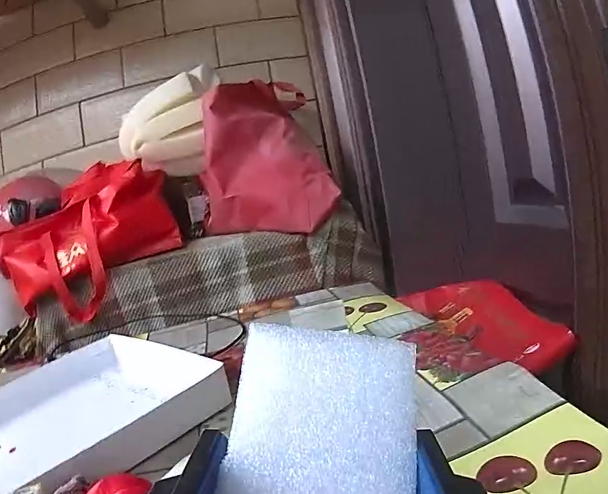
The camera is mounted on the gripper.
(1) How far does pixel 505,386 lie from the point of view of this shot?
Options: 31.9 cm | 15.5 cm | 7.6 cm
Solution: 31.9 cm
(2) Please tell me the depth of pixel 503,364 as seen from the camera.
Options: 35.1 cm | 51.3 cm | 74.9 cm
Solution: 35.1 cm
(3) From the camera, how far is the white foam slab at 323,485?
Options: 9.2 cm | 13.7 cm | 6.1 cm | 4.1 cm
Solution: 9.2 cm
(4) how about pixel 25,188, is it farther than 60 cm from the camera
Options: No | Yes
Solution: Yes
